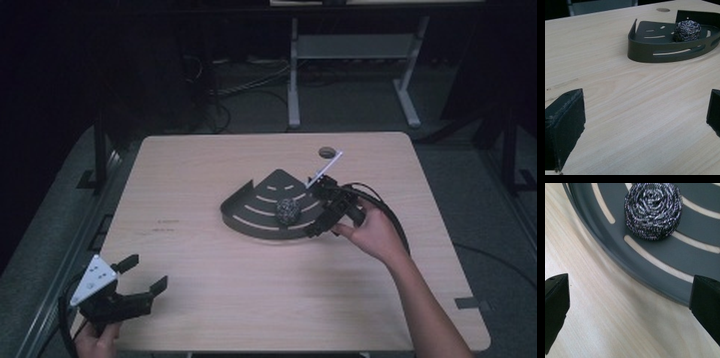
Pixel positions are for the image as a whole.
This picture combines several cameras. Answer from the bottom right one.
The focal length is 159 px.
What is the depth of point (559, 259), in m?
0.191
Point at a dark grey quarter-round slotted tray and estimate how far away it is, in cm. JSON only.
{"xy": [700, 262], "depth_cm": 17.6}
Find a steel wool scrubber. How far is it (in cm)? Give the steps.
Position in the image: (653, 211)
Edges: (624, 211), (680, 211)
Apparent size = 680 - 624 = 56 px
Physical size ≈ 5.4 cm
Depth = focal length * physical size / apparent size = 159 * 5.4 / 56 = 15.3 cm
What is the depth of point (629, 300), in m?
0.178
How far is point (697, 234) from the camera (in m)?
0.180
